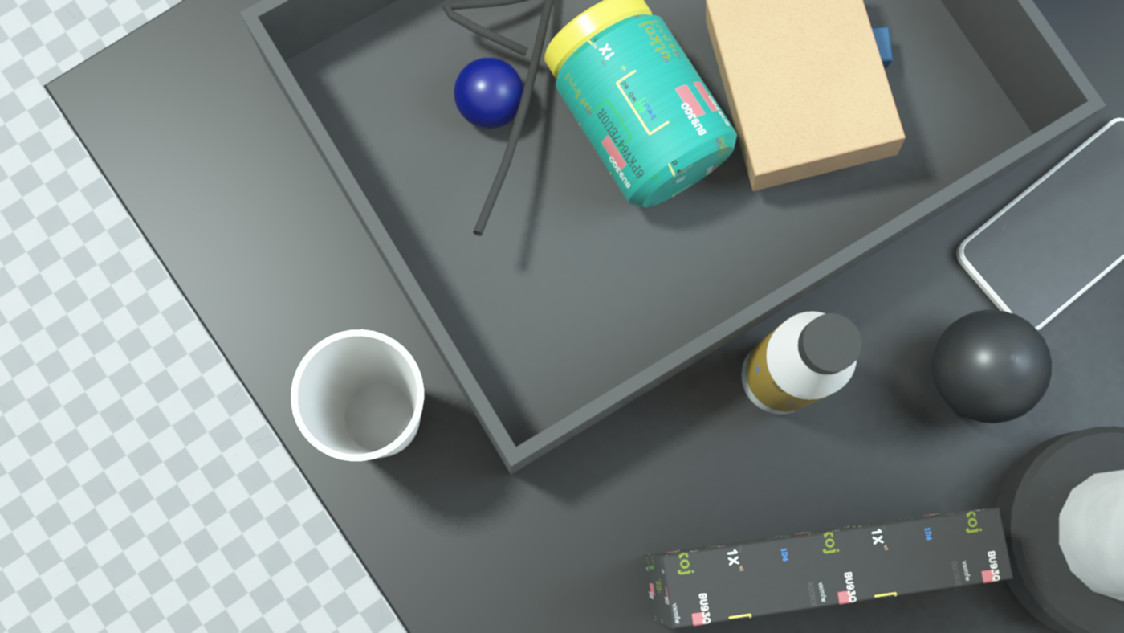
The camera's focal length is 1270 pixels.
Given pixel (213, 30) and the box located at (827, 567), return the one closer to the camera.
The box located at (827, 567)
Given the jar located at (639, 100) and pixel (96, 430), return the one closer to the camera.
The jar located at (639, 100)
Find the distance between pixel (767, 163) and the camera.
About 73.9 centimeters
How far from the camera would you say pixel (494, 361) is?
About 76.3 centimeters
how far is it the box located at (827, 567) to the jar located at (639, 100)
About 27.6 centimeters
Need depth of the cup located at (358, 396) from the camera.
About 75.4 centimeters
Is the gap between the camera and the ball located at (991, 366) smaller than 100 centimeters?
Yes
Guess how far pixel (527, 525) is from the lens.
About 74.9 centimeters
